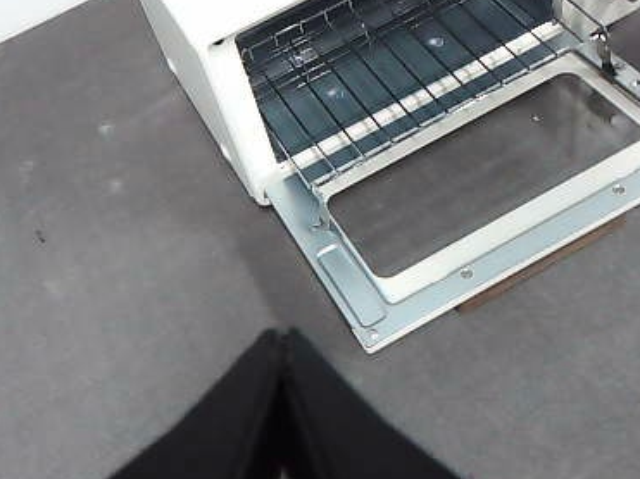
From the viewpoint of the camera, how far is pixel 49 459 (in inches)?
21.72

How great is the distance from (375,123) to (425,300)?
0.156 metres

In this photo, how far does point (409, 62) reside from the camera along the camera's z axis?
26.05 inches

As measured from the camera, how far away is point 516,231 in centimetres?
53.7

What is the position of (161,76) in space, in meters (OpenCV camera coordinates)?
(-0.153, -0.158, 0.744)

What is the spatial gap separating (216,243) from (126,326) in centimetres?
9.5

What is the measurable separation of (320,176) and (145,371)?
0.196 meters

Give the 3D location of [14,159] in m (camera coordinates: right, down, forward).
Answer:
(-0.285, -0.075, 0.718)

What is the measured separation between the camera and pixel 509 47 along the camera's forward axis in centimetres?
62.9

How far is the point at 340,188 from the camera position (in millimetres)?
590

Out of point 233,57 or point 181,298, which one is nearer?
point 233,57

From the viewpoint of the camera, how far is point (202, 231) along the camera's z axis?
637mm

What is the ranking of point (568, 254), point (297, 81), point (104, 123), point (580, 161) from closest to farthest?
point (568, 254)
point (580, 161)
point (297, 81)
point (104, 123)

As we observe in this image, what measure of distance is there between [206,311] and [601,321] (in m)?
0.281

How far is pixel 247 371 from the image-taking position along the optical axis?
0.113m

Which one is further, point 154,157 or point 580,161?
point 154,157

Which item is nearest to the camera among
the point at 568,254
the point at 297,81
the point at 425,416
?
the point at 425,416

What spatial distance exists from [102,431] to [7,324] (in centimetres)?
13.2

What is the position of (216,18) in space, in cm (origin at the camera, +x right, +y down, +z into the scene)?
(-6.2, -13.3, 46.2)

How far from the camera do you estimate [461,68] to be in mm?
633

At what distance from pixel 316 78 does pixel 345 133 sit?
0.092m

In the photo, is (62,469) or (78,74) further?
(78,74)

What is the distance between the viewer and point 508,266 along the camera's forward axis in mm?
520
